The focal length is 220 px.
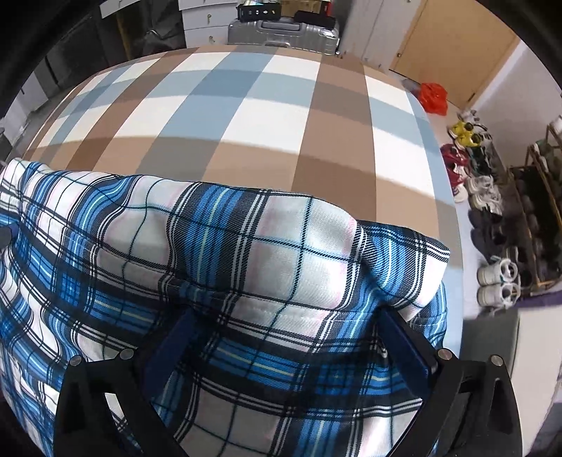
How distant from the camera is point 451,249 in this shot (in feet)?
0.522

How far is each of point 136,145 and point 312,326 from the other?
0.736ft

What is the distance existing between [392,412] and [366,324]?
7.0cm

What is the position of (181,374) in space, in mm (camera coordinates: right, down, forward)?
(-65, 78, 102)

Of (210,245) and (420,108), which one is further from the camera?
(420,108)

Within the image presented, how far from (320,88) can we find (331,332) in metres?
0.260

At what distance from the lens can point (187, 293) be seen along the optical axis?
0.113 m

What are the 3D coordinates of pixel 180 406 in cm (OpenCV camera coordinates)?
(-6.7, 10.1, 9.3)

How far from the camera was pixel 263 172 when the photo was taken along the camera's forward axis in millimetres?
159

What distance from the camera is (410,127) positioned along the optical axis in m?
0.208

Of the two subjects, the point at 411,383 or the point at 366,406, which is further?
the point at 366,406

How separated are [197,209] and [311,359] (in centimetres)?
10.4

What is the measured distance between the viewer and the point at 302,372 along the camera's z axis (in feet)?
0.362

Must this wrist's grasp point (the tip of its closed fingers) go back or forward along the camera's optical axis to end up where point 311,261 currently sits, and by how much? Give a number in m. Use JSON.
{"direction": "back", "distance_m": 0.029}

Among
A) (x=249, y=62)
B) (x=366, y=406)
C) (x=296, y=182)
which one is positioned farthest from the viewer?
(x=249, y=62)

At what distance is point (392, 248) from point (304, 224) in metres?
0.047

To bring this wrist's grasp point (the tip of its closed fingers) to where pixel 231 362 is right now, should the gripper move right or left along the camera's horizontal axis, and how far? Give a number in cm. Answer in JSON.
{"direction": "left", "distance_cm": 3.4}

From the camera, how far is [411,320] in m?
0.115

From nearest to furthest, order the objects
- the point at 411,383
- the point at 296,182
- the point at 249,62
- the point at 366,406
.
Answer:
the point at 411,383 < the point at 366,406 < the point at 296,182 < the point at 249,62

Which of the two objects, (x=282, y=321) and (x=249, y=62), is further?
(x=249, y=62)

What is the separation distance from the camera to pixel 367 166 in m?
0.172

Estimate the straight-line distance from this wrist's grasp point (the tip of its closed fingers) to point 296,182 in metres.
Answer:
0.088

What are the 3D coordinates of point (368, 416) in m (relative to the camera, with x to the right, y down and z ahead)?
(0.051, 0.109, 0.098)

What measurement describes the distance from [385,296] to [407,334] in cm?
2.5

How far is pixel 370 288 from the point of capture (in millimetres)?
107

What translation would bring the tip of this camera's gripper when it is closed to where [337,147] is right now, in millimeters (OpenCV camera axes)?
(43, -123, 47)

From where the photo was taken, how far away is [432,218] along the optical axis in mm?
165
